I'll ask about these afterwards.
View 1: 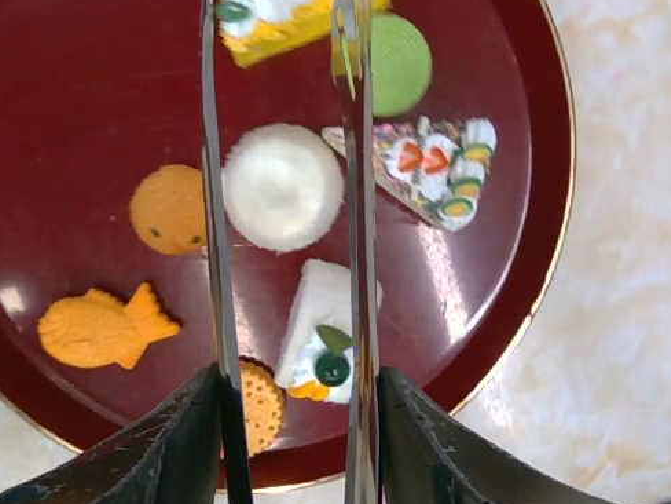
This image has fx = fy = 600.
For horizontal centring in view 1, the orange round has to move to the right.
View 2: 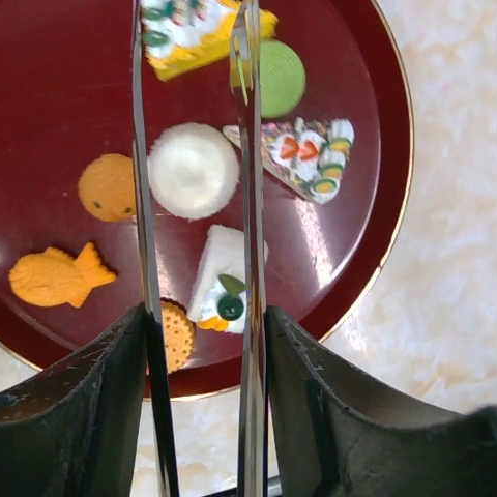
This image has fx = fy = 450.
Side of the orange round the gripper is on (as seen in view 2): right
